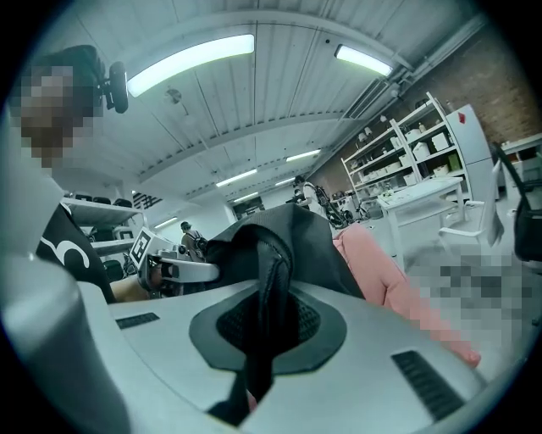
Depth-wise, how much farther is the spot at pixel x=236, y=128 than the spot at pixel x=158, y=270? Roughly is fine.
Answer: approximately 2.1 m
Is the spot at pixel x=219, y=275 at less than 0.3 m from the camera?
Answer: yes
Along the viewing direction, how far away is the spot at pixel x=236, y=112? Roughly is fine.
Answer: approximately 1.8 m
What's the camera depth reading for the spot at pixel x=256, y=145? Roughly is fine.
Answer: approximately 3.0 m
What is the depth value of the spot at pixel x=372, y=135? Roughly is fine.
Answer: approximately 2.6 m
Where along the depth axis is the spot at pixel x=276, y=121, counting from the camera? Roughly is fine.
Answer: approximately 2.4 m
